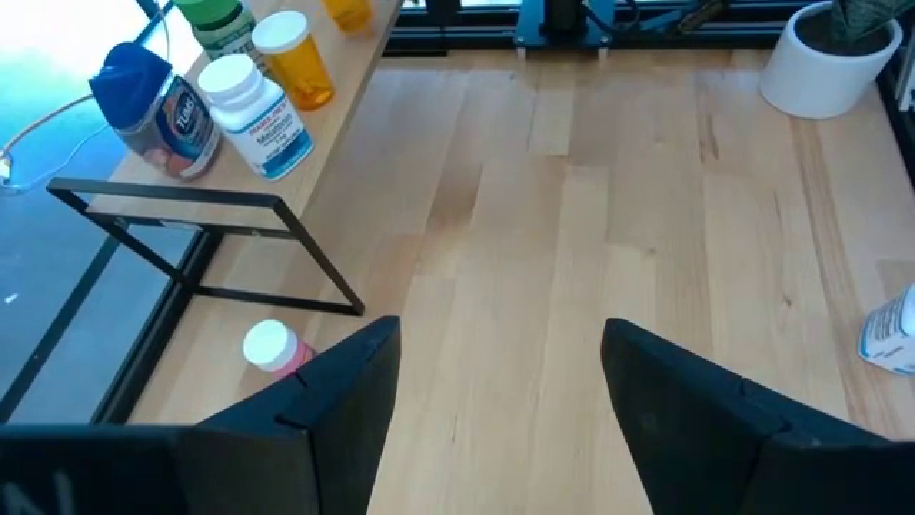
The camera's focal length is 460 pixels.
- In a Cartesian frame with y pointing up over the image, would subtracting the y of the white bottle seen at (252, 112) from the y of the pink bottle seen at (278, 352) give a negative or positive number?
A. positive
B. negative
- B.
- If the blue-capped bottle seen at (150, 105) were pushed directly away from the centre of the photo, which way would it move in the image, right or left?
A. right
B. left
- B.
